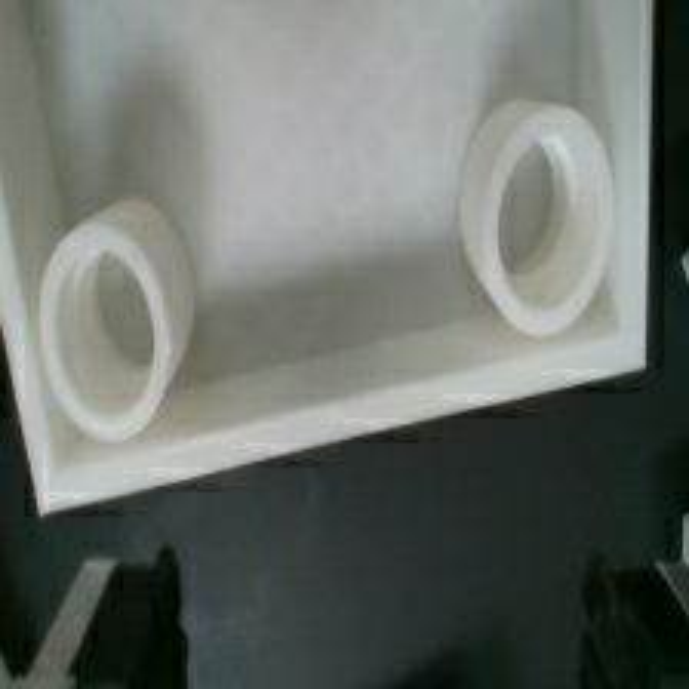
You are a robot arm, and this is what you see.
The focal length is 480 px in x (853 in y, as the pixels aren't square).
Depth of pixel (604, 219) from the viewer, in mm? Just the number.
121
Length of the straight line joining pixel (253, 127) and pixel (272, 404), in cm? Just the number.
4.6
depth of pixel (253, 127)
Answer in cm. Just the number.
14.4
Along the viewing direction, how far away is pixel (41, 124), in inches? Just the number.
5.4
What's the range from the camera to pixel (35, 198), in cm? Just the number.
13.1
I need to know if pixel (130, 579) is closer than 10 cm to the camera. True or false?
True
